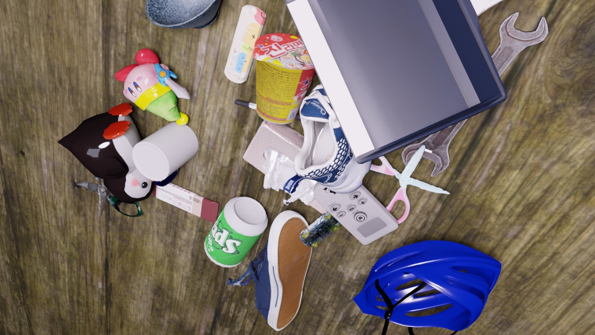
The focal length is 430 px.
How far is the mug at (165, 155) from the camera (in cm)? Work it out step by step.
Opposite edges: (139, 171), (194, 132)
Physical size ≈ 12.8 cm
Apparent size = √((194 - 139)² + (171 - 132)²) = 67 px
Depth = focal length × physical size / apparent size = 430 × 12.8 / 67 = 82.1 cm
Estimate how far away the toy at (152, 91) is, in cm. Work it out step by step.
Opposite edges: (130, 64), (185, 124)
Physical size ≈ 14.5 cm
Apparent size = √((185 - 130)² + (124 - 64)²) = 81 px
Depth = focal length × physical size / apparent size = 430 × 14.5 / 81 = 77.0 cm
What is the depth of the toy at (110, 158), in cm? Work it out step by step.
Opposite edges: (94, 115), (133, 202)
Physical size ≈ 18.7 cm
Apparent size = √((133 - 94)² + (202 - 115)²) = 95 px
Depth = focal length × physical size / apparent size = 430 × 18.7 / 95 = 84.6 cm
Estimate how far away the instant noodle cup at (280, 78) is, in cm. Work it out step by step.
Opposite edges: (282, 32), (285, 124)
Physical size ≈ 13.9 cm
Apparent size = √((285 - 282)² + (124 - 32)²) = 92 px
Depth = focal length × physical size / apparent size = 430 × 13.9 / 92 = 65.0 cm
